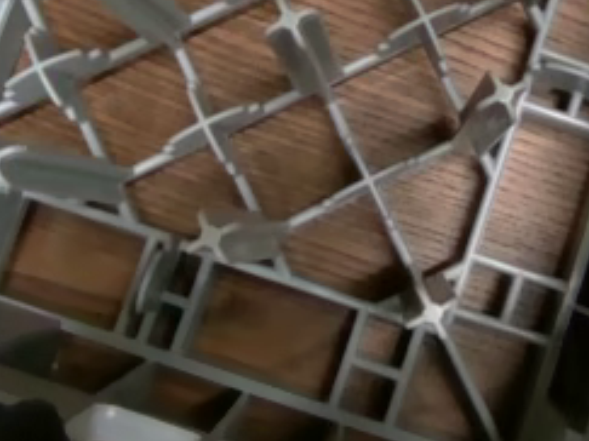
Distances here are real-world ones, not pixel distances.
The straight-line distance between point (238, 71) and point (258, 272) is 3 in.
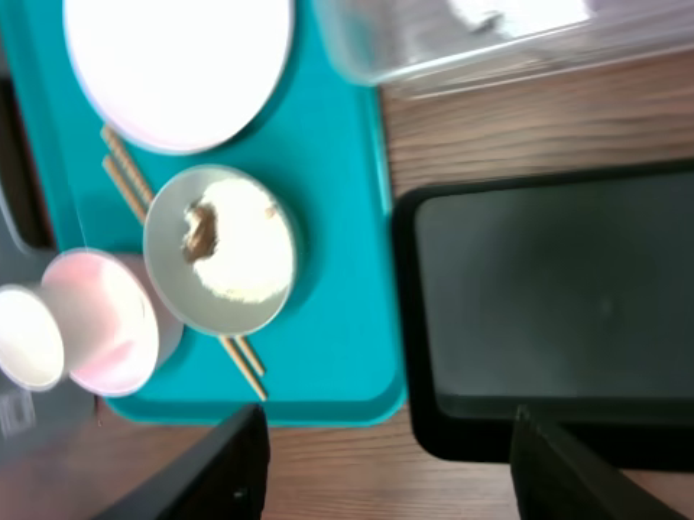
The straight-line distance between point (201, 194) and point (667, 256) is 13 in.
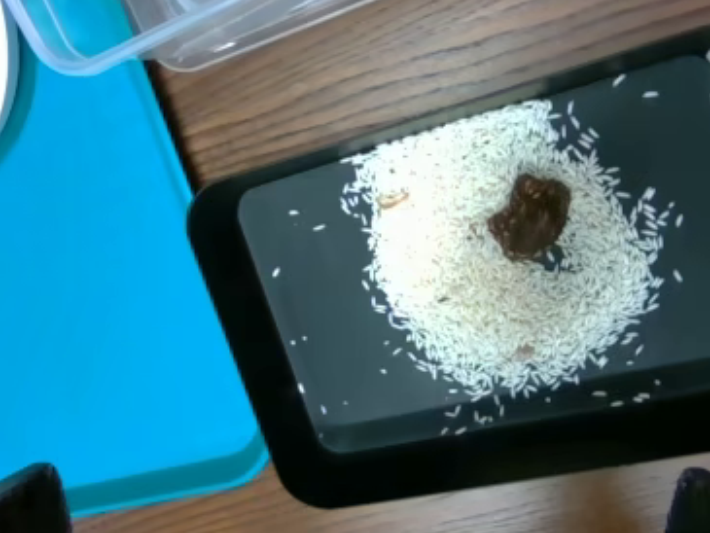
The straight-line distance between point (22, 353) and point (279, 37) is 10 in.
